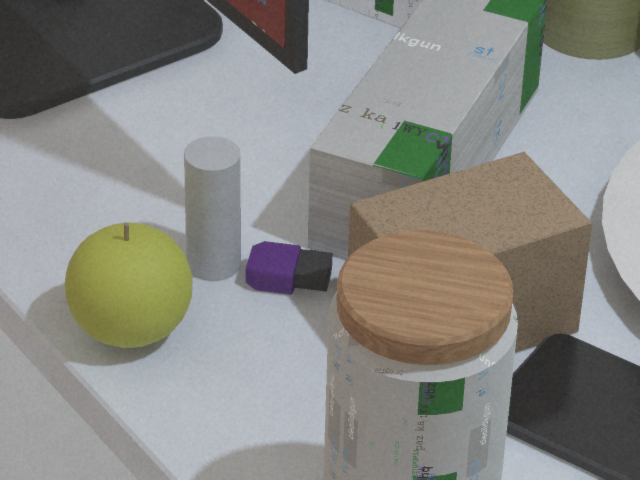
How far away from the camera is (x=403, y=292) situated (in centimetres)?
94.7

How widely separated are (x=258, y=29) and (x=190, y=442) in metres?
0.220

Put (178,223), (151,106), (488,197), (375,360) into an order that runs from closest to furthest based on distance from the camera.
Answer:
(375,360) → (488,197) → (178,223) → (151,106)

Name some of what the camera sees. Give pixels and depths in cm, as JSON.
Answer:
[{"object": "box", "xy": [426, 107], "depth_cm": 118.7}, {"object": "cylinder", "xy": [213, 207], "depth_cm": 114.7}]

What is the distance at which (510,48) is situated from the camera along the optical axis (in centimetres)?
123.3

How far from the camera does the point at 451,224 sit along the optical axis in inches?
43.37

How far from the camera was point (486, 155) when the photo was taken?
1249 mm

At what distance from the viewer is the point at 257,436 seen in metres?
1.088

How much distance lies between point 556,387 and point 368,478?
0.165 meters

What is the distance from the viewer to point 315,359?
1.132 m

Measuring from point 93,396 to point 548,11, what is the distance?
16.13 inches

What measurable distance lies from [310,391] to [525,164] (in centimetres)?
16.3

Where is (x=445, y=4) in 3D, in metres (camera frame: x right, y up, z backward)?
(0.072, 0.136, -1.266)

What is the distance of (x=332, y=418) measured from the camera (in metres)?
0.983

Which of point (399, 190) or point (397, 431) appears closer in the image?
point (397, 431)

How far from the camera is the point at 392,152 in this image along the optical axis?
3.789ft

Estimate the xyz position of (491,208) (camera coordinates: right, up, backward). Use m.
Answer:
(0.087, 0.016, -1.112)

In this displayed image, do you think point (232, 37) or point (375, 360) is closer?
point (375, 360)
